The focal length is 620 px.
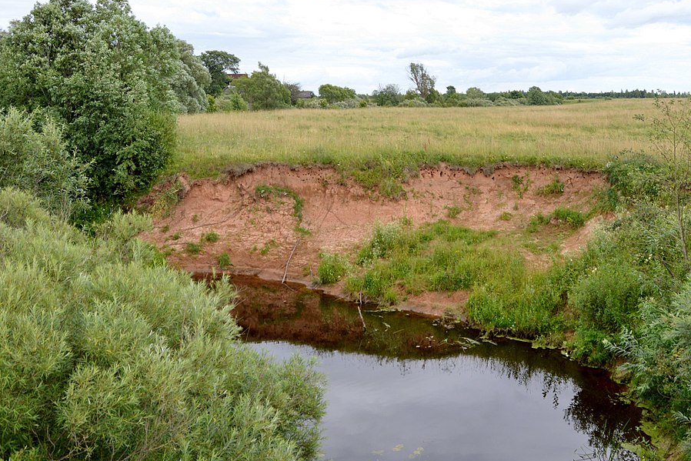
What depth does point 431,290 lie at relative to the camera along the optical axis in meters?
18.4

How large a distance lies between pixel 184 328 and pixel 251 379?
118cm

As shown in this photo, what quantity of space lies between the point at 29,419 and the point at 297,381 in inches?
135

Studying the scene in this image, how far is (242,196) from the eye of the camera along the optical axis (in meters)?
24.1

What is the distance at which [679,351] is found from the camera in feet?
27.8

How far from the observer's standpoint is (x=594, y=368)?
537 inches

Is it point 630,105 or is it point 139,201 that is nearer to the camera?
point 139,201

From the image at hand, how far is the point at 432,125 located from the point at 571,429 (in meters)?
23.2

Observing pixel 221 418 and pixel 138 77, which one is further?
pixel 138 77

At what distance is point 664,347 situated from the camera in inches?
395

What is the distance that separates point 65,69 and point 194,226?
7.44 meters

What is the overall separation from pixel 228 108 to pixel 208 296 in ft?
164

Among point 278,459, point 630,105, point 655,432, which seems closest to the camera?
point 278,459

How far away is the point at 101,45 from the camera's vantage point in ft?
75.9

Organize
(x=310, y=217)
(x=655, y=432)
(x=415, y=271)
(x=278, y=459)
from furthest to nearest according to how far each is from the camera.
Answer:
1. (x=310, y=217)
2. (x=415, y=271)
3. (x=655, y=432)
4. (x=278, y=459)

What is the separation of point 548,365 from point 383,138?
15079 millimetres

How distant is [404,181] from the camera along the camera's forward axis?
23540mm

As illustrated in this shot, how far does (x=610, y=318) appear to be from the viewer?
1362cm

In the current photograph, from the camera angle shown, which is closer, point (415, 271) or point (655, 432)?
point (655, 432)

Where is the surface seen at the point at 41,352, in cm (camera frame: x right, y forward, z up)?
(-205, 436, -82)

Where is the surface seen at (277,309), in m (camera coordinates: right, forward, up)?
(-2.05, 19.02, -2.40)

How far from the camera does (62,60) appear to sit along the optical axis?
22.9 metres

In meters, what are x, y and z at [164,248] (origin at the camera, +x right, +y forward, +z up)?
(-6.57, 22.97, -0.65)
